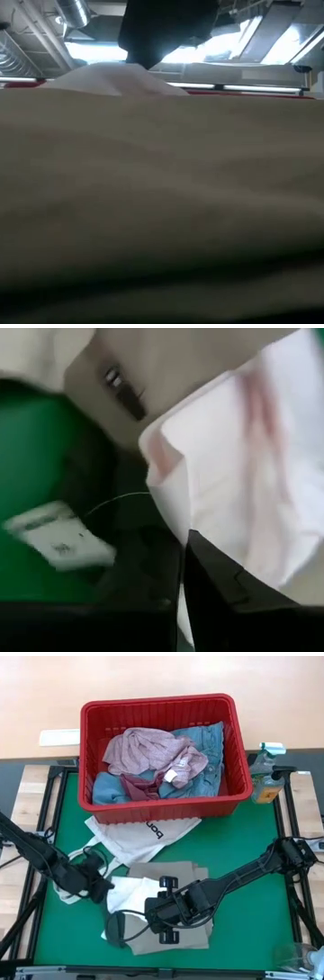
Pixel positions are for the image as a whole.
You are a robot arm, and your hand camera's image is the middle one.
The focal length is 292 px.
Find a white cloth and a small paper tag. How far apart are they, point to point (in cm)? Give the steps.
White cloth: pixel (260, 482), depth: about 16.6 cm
Small paper tag: pixel (57, 537), depth: about 15.6 cm
Gap in the image plane: about 11.7 cm
Depth gap = 16.6 - 15.6 = 1.0 cm
Straight-line distance = sqrt(gap in the image plane^2 + depth gap^2) = sqrt(11.7^2 + 1.0^2) = 11.7 cm
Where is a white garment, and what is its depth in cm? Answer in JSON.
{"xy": [216, 499], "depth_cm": 14.8}
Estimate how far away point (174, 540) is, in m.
0.093
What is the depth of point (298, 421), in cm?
17.7
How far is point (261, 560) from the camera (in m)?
0.163
